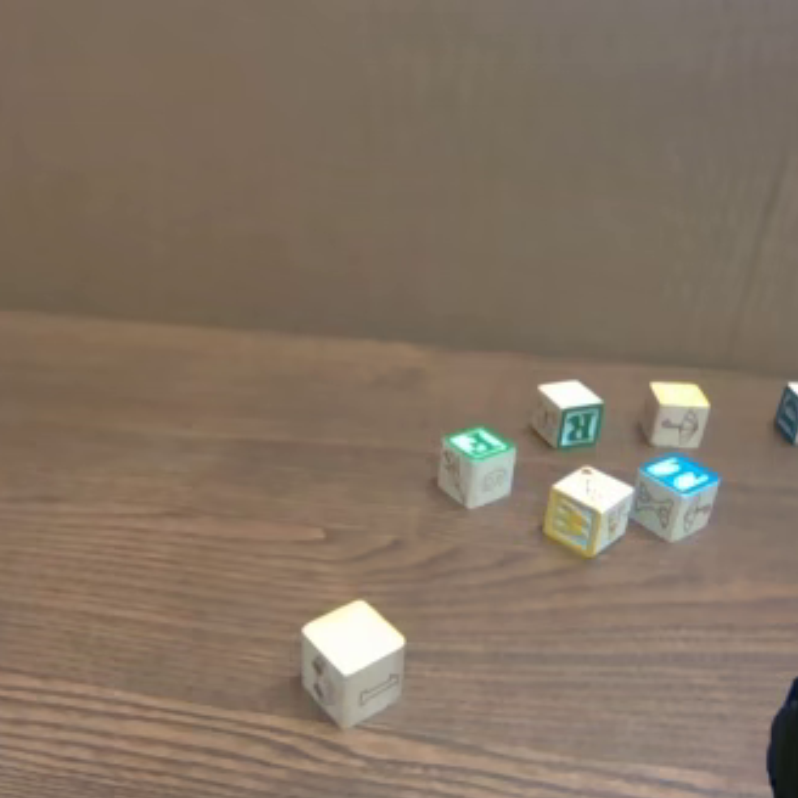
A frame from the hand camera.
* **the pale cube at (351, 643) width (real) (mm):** 44
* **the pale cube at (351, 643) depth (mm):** 297
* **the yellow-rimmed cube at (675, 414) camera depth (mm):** 478
